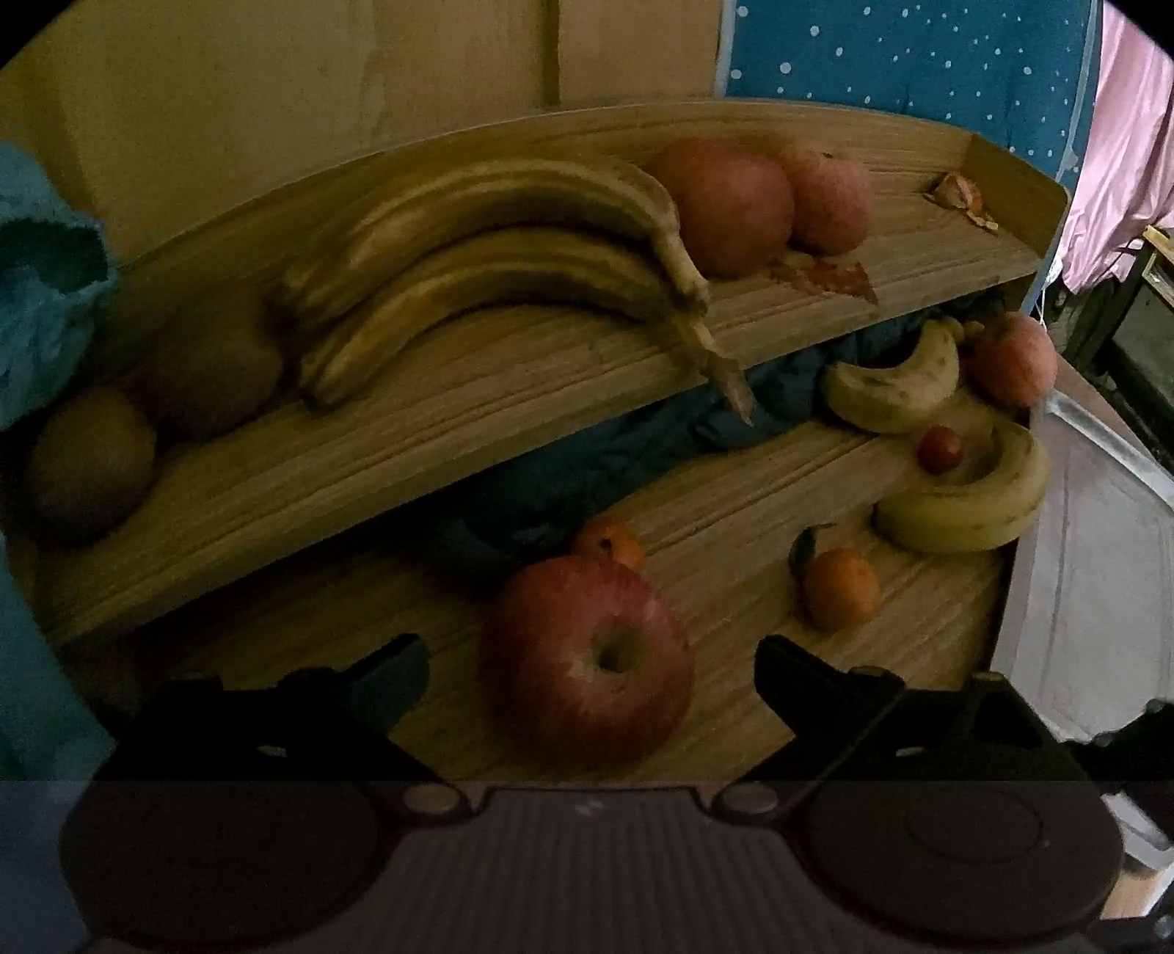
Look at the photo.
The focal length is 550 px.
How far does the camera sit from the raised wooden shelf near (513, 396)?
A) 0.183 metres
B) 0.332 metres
A) 0.183 metres
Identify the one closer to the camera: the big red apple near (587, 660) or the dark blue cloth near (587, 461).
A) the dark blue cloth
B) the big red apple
B) the big red apple
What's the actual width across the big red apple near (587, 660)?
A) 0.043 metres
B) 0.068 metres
B) 0.068 metres
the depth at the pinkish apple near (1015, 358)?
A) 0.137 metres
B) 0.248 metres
B) 0.248 metres
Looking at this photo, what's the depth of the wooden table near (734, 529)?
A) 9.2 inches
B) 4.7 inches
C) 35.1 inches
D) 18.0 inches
A) 9.2 inches
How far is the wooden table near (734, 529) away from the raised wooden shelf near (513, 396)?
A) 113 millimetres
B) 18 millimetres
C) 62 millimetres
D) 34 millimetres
A) 113 millimetres
